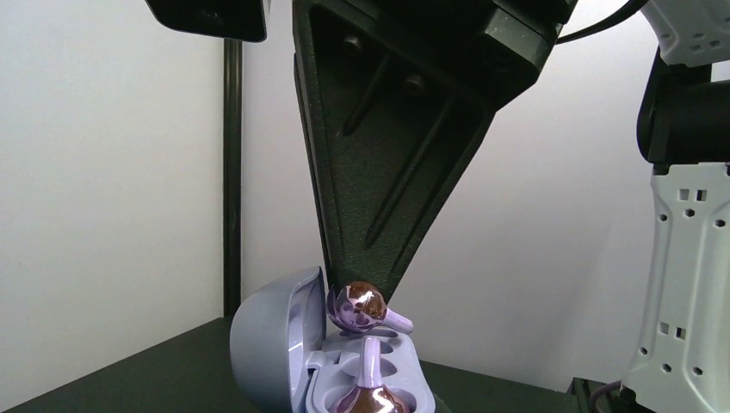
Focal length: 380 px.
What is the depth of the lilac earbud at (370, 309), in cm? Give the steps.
Actual size ≈ 1.2 cm
Edges: (370, 284), (370, 329)
Size in the image = 329 - 284 = 45 px
Depth = focal length × actual size / size in the image = 380 × 1.2 / 45 = 10.1 cm
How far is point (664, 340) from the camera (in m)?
0.287
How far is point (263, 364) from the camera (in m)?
0.083
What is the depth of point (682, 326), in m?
0.278
